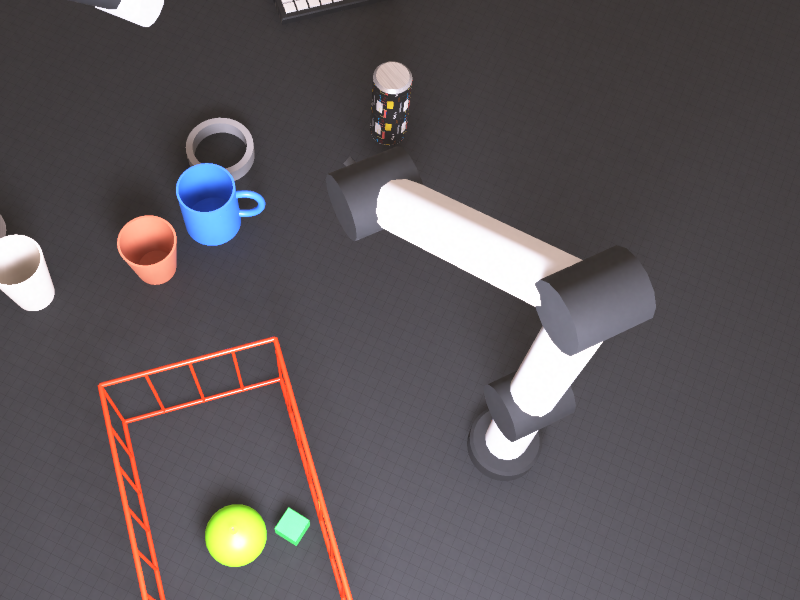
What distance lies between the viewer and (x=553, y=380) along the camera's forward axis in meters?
0.959

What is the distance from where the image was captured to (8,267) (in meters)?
1.289

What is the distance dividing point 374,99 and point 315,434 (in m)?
0.462

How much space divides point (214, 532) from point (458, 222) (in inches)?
19.89

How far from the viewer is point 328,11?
1.536 m

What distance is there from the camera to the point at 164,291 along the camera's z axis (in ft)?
4.399

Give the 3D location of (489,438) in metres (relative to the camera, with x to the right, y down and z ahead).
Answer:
(0.109, 0.169, 1.220)

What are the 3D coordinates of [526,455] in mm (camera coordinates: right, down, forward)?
(157, 193, 1243)

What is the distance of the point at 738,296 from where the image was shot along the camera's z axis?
4.560 feet

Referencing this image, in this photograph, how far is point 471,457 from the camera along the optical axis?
1.261m

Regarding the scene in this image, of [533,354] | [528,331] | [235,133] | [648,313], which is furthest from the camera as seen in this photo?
[235,133]

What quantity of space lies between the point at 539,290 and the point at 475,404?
485mm

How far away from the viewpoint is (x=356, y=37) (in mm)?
1529

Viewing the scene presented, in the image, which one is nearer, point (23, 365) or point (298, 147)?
point (23, 365)

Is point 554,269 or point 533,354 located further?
point 533,354

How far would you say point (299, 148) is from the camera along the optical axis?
1.444m

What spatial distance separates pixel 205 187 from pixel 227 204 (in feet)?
0.294
